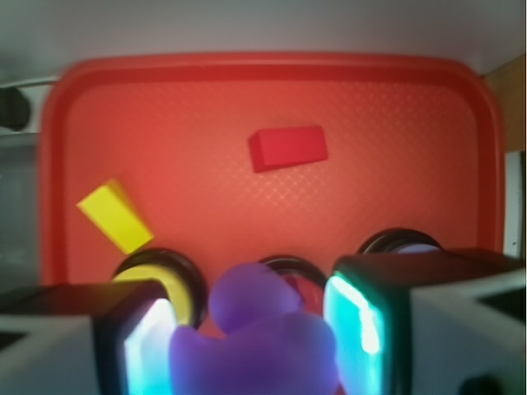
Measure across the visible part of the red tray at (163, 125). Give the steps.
Physical size ≈ 16.8 cm
Edge pixels: (268, 53), (273, 255)
Size in pixels = √((273 - 268)² + (255 - 53)²) = 202 px
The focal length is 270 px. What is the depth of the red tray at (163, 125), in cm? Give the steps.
Depth = focal length × physical size / size in pixels = 270 × 16.8 / 202 = 22.5 cm
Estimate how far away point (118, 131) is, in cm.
23.7
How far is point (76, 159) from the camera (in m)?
0.240
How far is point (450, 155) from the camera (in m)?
0.230
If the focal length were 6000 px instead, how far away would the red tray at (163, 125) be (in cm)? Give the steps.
Depth = focal length × physical size / size in pixels = 6000 × 16.8 / 202 = 499.0 cm
